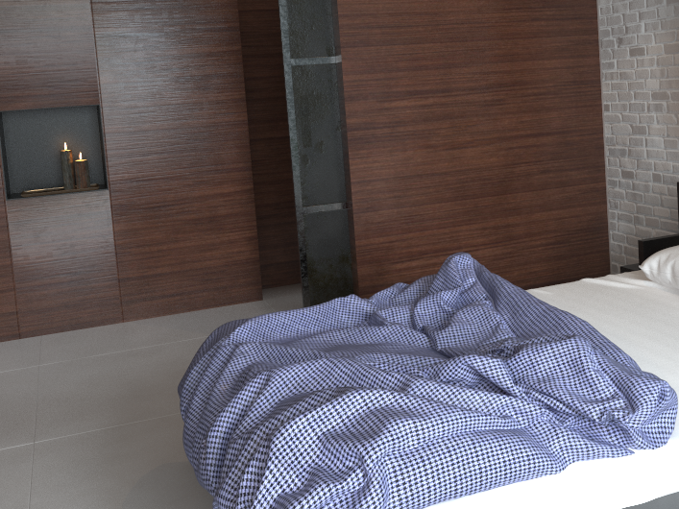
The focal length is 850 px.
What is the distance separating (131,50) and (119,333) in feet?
5.37

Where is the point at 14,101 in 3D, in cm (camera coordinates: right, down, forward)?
(-182, -86, 484)

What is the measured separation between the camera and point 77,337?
16.4 ft

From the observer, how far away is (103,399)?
12.9ft

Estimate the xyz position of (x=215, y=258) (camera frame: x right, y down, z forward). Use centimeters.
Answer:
(-76, 2, 533)

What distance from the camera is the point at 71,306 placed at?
512 centimetres

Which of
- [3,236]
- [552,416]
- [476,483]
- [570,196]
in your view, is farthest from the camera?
[3,236]

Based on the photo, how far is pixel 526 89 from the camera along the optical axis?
4.44 metres

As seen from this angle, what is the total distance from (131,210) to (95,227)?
0.72ft

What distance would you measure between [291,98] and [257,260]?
1.52 metres

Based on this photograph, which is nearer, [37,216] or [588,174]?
[588,174]

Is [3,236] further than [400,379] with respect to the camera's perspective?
Yes

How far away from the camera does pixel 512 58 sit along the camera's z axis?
4390 mm

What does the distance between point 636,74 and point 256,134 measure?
2.47 meters

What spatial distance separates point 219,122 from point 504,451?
377 cm

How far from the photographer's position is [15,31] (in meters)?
4.77

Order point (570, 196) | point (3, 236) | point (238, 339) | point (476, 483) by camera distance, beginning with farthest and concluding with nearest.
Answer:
point (3, 236)
point (570, 196)
point (238, 339)
point (476, 483)

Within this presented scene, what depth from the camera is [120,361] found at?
446 cm

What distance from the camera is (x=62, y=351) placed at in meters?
4.75

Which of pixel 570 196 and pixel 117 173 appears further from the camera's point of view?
pixel 117 173

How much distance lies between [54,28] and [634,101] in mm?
3251

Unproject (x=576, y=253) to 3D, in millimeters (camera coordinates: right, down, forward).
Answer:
(1327, -5, 4699)

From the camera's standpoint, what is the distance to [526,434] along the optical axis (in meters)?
1.88
